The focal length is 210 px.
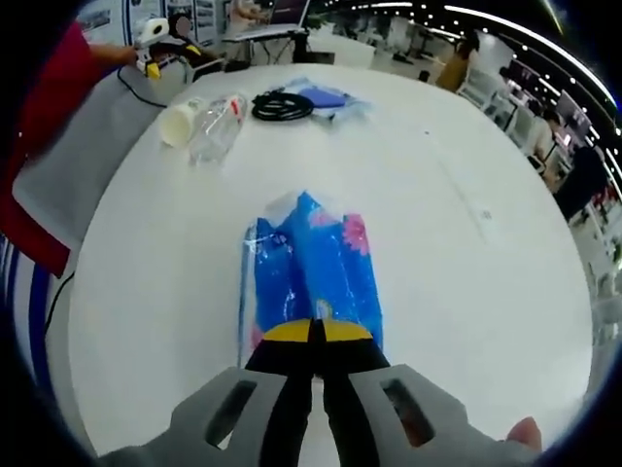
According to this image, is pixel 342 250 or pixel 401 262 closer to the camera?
pixel 342 250

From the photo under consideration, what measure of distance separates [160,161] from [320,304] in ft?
1.030

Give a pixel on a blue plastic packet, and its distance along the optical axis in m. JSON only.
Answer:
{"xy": [311, 263], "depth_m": 0.139}

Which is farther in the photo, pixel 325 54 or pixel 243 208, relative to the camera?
pixel 325 54

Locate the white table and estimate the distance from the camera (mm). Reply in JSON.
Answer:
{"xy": [467, 253], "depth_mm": 190}

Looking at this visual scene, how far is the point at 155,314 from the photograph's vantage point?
13.3cm

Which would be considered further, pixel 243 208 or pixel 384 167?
pixel 384 167

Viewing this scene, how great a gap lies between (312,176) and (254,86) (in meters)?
0.386

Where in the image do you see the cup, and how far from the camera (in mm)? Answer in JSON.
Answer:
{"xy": [180, 124], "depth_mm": 231}

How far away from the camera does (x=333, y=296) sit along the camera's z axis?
0.128m

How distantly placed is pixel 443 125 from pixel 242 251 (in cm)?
49.6

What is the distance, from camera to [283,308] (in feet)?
0.463

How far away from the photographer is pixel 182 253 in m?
0.169

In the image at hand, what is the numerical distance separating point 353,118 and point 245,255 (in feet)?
0.980

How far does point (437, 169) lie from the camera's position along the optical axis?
0.268 meters

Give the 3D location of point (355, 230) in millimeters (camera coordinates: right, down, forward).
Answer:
(33, 1, 173)

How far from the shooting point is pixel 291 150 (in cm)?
26.0

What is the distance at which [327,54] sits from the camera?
4.749 feet

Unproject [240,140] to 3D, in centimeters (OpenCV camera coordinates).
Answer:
(-11.1, -13.1, 27.0)

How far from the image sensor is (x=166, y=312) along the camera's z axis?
0.136 m
